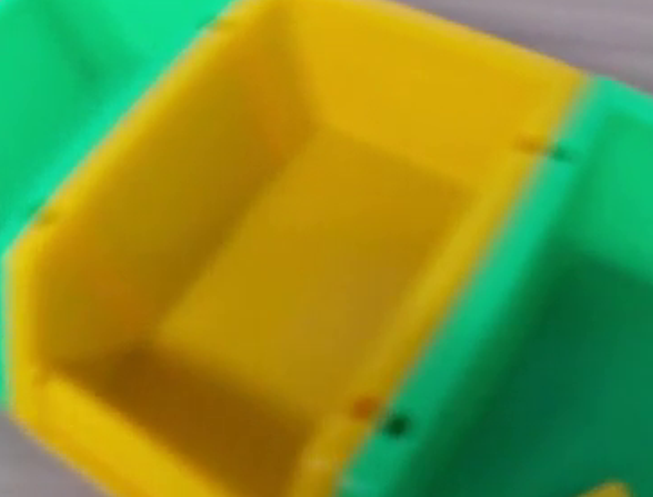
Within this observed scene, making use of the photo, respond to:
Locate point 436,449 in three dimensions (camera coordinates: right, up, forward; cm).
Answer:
(2.9, -5.3, 19.3)

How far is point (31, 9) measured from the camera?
0.304 metres

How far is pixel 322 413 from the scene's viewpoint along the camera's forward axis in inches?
9.89

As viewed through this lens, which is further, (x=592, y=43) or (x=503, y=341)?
(x=592, y=43)

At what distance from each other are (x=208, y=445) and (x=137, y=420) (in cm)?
3.0

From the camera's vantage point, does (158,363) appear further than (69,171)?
Yes

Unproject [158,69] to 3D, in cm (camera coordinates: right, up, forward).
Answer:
(-5.6, 6.1, 24.3)

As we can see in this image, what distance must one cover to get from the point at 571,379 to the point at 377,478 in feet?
0.357

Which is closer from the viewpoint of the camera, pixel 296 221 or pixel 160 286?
pixel 160 286

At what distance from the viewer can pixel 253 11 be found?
0.250 metres

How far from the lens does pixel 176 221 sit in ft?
0.860

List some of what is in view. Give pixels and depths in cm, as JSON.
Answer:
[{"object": "yellow bin", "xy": [356, 63], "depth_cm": 26.7}]

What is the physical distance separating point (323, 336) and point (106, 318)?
7.7cm

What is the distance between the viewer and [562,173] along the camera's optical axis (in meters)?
0.196

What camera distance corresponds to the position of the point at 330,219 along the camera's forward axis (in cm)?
29.2

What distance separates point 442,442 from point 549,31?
221 millimetres

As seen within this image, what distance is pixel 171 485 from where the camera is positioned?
0.206 meters

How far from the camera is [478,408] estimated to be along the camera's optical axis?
0.740 ft
